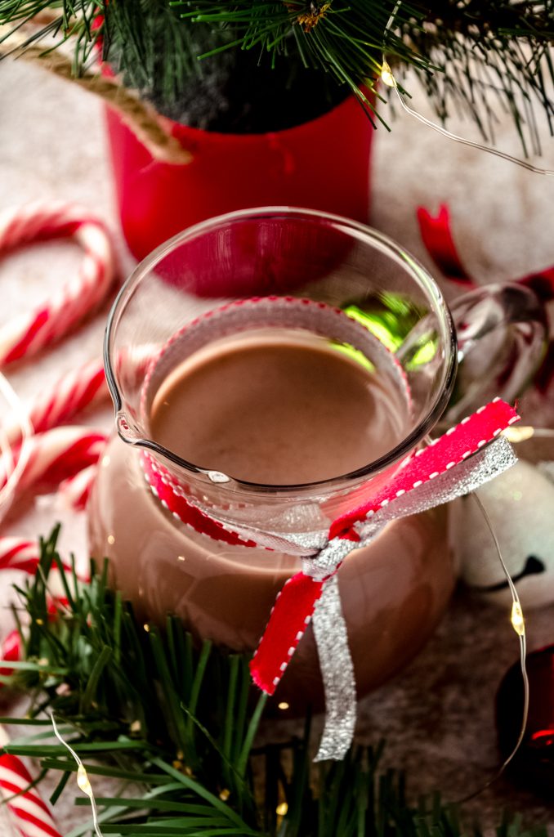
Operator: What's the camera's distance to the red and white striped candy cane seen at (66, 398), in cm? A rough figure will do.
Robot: 46 cm
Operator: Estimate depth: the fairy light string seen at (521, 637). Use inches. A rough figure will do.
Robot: 14 in
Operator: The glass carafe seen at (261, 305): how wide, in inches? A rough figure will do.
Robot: 4 in
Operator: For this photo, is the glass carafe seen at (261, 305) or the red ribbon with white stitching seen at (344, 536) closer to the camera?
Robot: the red ribbon with white stitching
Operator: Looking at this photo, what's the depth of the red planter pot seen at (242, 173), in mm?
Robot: 434 mm
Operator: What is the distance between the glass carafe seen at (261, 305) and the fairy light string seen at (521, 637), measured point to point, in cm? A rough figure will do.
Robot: 11 cm
